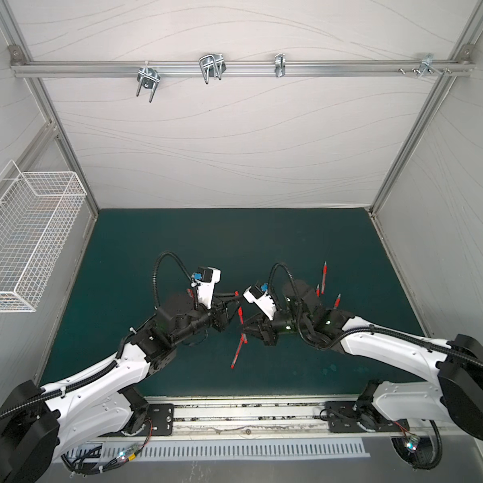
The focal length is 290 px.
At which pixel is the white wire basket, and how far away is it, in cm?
(6, 254), 70.0 cm
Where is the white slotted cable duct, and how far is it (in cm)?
(105, 451), 71.1 cm
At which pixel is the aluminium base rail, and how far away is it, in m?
(196, 419), 0.765 m
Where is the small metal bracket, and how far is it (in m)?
(280, 70), 0.797 m
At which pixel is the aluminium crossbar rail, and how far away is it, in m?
(19, 68), 0.787 m
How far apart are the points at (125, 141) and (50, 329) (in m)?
0.671
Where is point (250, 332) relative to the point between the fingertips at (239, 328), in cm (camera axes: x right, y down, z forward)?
2.8, 0.4, -1.9
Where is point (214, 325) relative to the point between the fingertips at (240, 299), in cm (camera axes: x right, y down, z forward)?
-6.4, 4.6, -6.8
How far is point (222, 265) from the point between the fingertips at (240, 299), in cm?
11.2
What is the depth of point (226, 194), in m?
1.190
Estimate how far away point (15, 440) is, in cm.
42.8
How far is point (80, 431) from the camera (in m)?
0.512
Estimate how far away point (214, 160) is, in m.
1.103
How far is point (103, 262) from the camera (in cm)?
106.4
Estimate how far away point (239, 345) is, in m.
0.872
